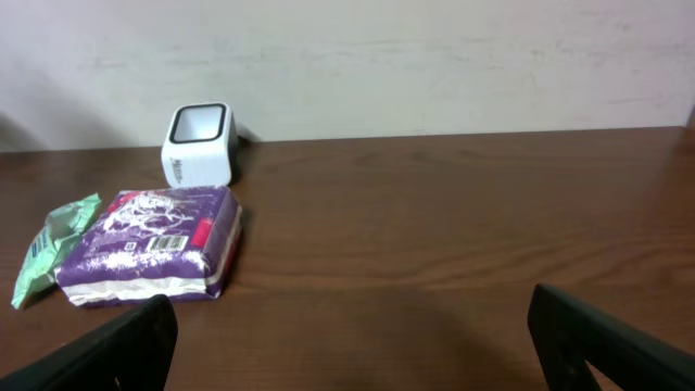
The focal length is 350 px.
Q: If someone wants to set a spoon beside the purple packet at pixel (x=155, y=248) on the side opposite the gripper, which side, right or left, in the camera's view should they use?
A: left
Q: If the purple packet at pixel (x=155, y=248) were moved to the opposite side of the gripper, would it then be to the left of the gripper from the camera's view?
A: no
